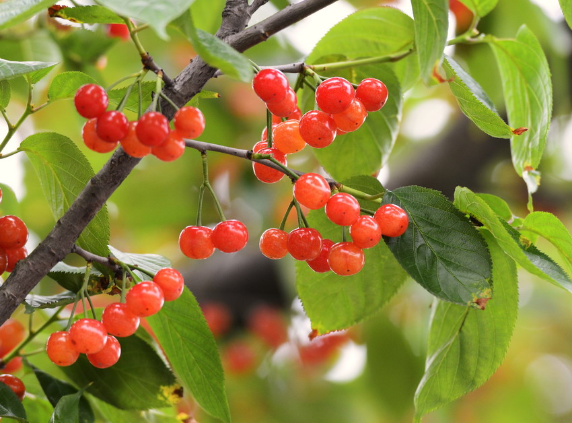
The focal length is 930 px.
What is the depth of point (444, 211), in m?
0.35
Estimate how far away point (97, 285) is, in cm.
36.5
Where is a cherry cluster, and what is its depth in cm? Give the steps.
Pixel: (114, 322)
Opposite edges: (55, 363), (182, 277)
Size in pixels = √((182 − 55)² + (363 − 277)²) = 153 px
True size ≈ 5.5 cm
Depth = focal length × true size ÷ size in pixels = 930 × 5.5 ÷ 153 = 33.4 cm
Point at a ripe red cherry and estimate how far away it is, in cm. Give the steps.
Pixel: (334, 95)
Opposite edges: (317, 104), (352, 85)
Size in pixels = √((352 − 317)² + (104 − 85)²) = 40 px
True size ≈ 1.4 cm
Depth = focal length × true size ÷ size in pixels = 930 × 1.4 ÷ 40 = 32.5 cm
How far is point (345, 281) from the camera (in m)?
0.41
